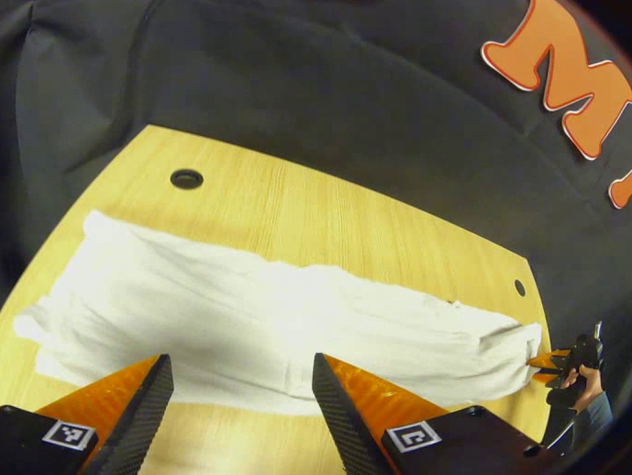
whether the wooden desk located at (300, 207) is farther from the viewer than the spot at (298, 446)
Yep.
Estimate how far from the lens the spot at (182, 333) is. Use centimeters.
It's roughly 30.6 centimeters from the lens.
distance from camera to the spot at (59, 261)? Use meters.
About 0.283 meters.
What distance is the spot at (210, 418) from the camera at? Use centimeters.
I'd say 25.2 centimeters.
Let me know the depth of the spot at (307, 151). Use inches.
Looks like 22.7 inches.
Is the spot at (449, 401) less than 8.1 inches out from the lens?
Nope.
